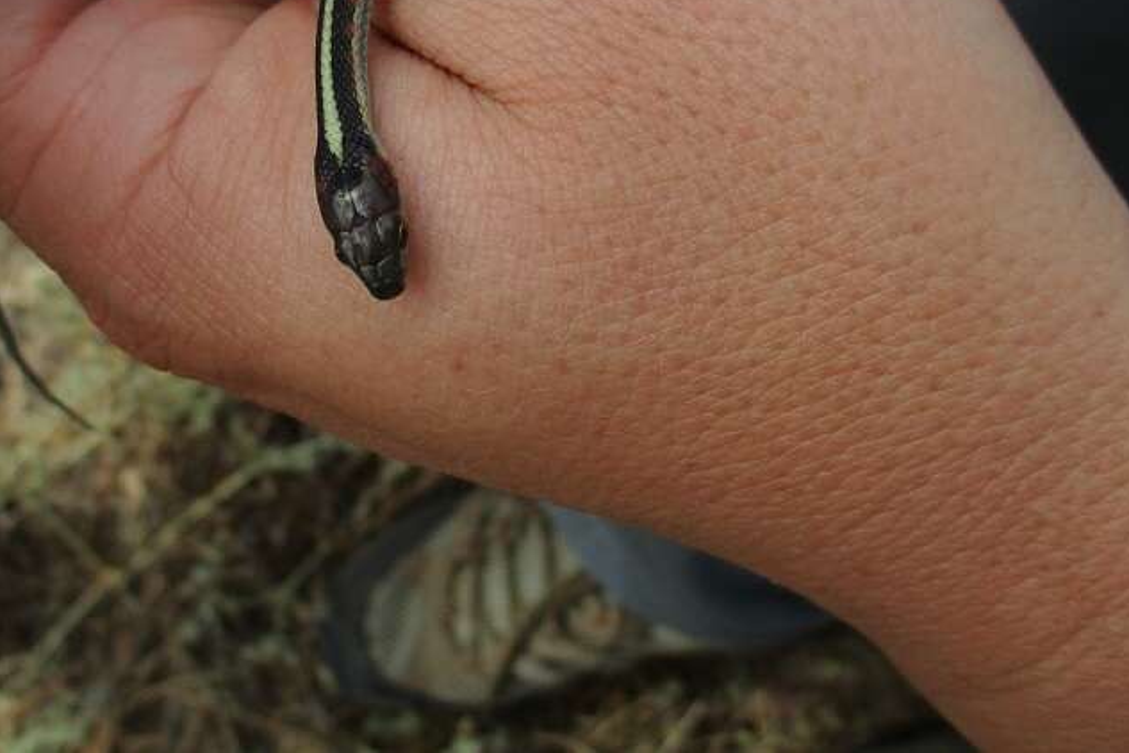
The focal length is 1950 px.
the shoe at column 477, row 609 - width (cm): 10.2
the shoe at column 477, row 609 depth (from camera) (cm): 91.3
